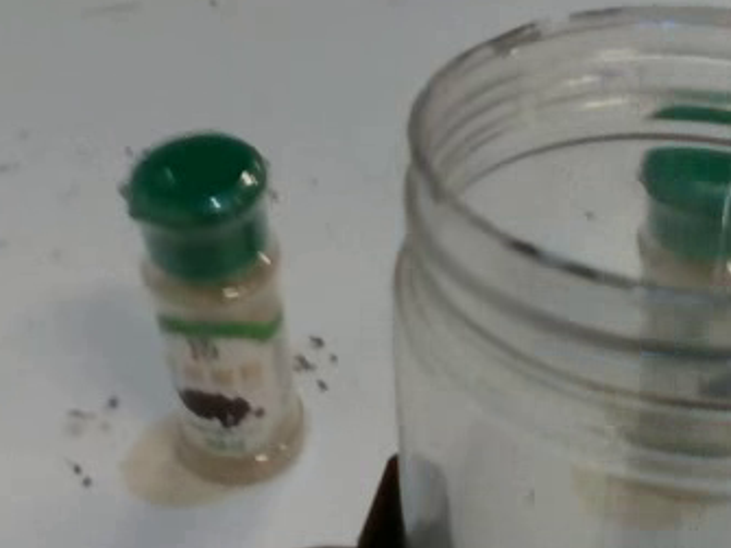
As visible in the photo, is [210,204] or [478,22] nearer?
[210,204]

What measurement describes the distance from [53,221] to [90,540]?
0.512 ft

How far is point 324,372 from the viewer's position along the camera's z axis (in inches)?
16.72

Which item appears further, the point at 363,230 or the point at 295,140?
the point at 295,140

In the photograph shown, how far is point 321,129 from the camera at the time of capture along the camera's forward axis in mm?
527

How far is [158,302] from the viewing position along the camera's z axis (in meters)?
0.356

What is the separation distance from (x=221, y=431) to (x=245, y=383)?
21mm

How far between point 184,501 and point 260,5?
28.7 cm

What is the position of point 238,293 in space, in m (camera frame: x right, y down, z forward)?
(-0.034, 0.005, 0.350)

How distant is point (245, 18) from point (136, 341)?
0.208 metres

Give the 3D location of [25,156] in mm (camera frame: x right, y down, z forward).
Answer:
(-138, -48, 535)

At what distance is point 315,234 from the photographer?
47.8 centimetres

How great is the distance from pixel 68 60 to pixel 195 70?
6.2 centimetres

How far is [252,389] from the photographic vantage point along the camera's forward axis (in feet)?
1.221

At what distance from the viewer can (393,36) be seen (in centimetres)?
57.4

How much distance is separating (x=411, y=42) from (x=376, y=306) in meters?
0.166

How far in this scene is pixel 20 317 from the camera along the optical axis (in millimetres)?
460

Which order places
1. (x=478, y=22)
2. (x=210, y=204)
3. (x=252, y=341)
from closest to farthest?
(x=210, y=204)
(x=252, y=341)
(x=478, y=22)

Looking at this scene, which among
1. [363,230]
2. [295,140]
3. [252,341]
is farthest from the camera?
[295,140]

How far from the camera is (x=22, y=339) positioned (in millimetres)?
453

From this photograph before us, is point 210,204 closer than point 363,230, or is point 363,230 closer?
point 210,204

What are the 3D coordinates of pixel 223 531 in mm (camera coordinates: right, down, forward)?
(-41, 75, 381)

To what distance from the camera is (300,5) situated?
1.972 feet
